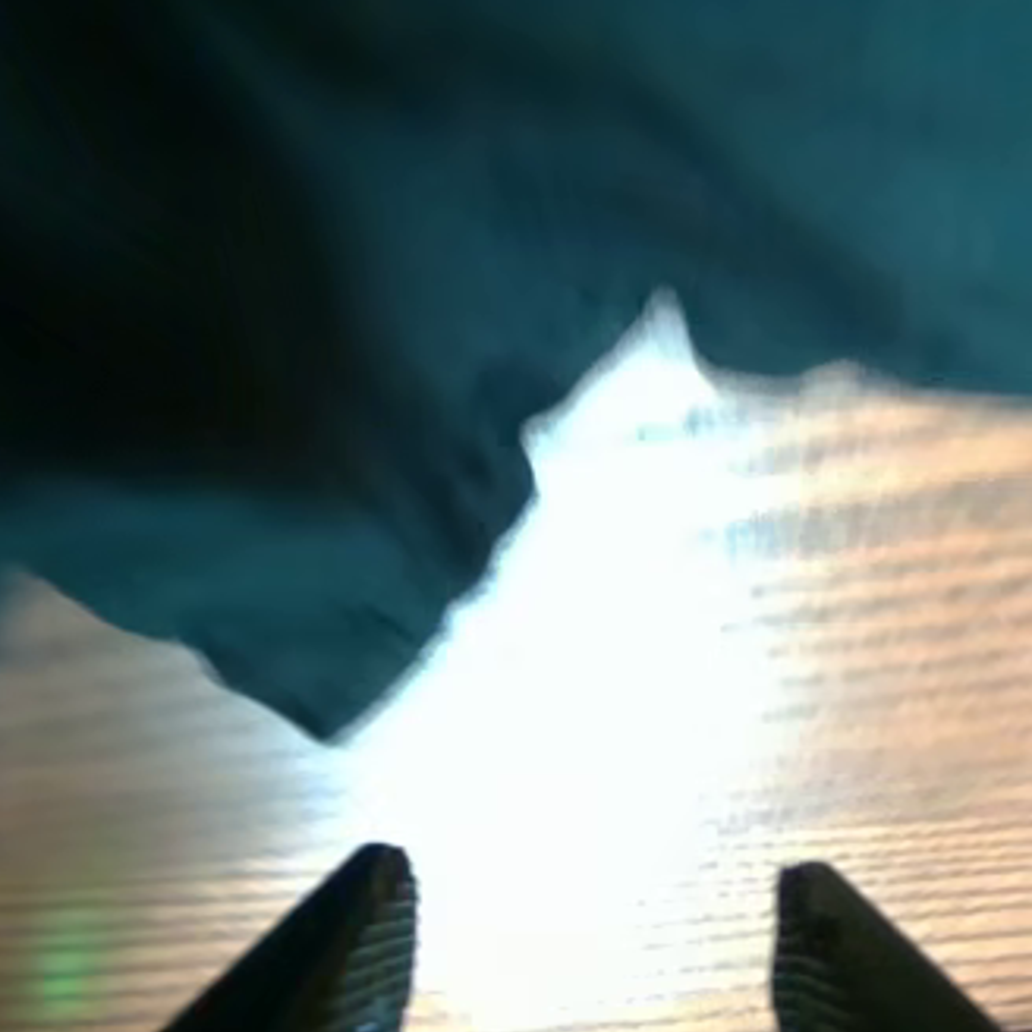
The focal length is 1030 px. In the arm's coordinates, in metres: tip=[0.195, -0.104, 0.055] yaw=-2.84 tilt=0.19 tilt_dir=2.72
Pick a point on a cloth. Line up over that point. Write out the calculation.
Cloth: pixel (117, 265)
Spot straight below the gripper: (530, 511)
Error right in the picture ≈ -0.050 m
Error up in the picture ≈ 0.039 m
Picture right, in the arm's axes = (cos(yaw), sin(yaw)) = (cos(-2.84), sin(-2.84)) = (-0.955, -0.297)
Picture up, in the arm's axes = (-sin(yaw), cos(yaw)) = (0.297, -0.955)
Move = error right * picture right + error up * picture up = -0.050 * (-0.955, -0.297) + 0.039 * (0.297, -0.955) = (0.059, -0.022) m
Target = tip + move = (0.195, -0.104) + (0.059, -0.022) = (0.254, -0.126) m
Length of the move = sqrt(0.059^2 + (-0.022)^2) = 0.063 m
Lined up already (within 0.02 m)? 0.063 >= 0.02, so no
